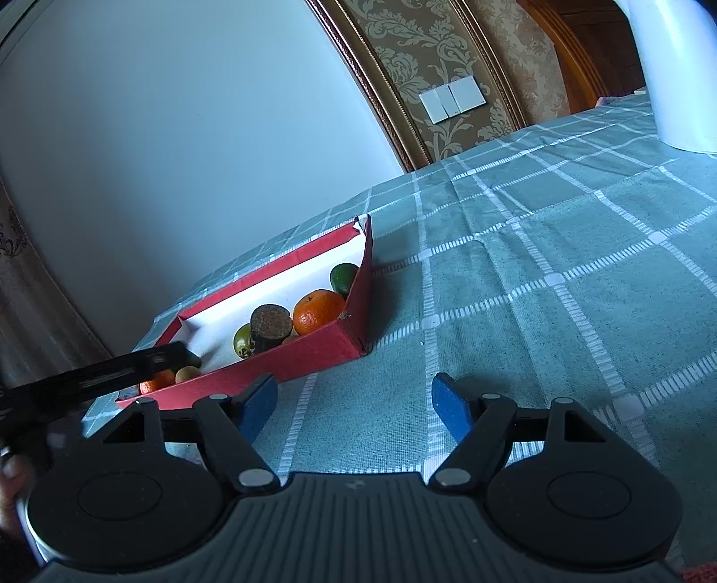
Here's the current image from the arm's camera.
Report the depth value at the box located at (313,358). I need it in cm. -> 23.3 cm.
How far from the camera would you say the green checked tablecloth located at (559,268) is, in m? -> 0.195 m.
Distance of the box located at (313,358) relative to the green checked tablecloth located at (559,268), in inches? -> 7.2 in.
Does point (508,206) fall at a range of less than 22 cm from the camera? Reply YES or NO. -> NO.
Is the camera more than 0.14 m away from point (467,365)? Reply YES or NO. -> YES.
